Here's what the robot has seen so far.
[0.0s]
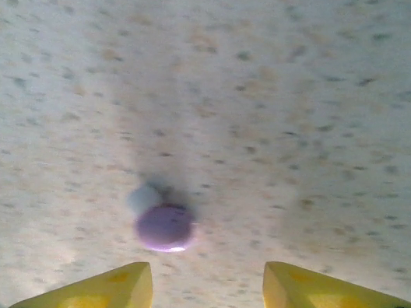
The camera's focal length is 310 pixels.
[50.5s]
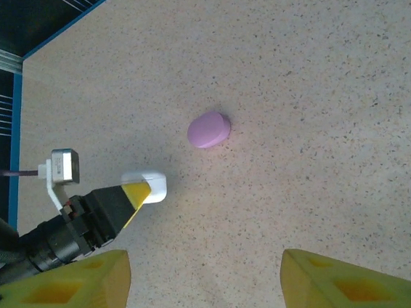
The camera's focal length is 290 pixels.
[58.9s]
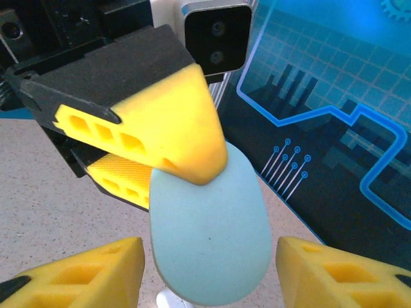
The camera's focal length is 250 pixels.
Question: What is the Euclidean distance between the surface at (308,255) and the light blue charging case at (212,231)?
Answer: That's roughly 2.9 centimetres.

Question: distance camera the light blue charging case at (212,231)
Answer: It's 8.1 centimetres away.

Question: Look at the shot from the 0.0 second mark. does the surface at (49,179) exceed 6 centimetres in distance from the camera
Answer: yes

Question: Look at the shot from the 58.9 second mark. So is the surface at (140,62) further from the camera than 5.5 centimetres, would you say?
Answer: yes

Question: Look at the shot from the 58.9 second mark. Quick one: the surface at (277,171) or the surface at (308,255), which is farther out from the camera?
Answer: It's the surface at (277,171).

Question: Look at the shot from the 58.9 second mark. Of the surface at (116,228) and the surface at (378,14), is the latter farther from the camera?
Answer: yes

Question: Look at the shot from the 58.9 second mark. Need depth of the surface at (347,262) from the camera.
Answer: Approximately 7.0 centimetres.

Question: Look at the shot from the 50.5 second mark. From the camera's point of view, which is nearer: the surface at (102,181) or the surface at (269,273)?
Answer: The surface at (269,273) is nearer the lens.

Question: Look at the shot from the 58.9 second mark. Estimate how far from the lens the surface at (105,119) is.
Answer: The camera is 7.6 centimetres from the surface at (105,119).

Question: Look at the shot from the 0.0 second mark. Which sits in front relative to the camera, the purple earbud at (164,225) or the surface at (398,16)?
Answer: The surface at (398,16) is the nearer one.

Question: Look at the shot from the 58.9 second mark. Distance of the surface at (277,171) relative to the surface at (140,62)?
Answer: Looks like 67.5 centimetres.

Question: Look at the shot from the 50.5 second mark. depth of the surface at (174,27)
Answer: Its depth is about 46.5 centimetres.

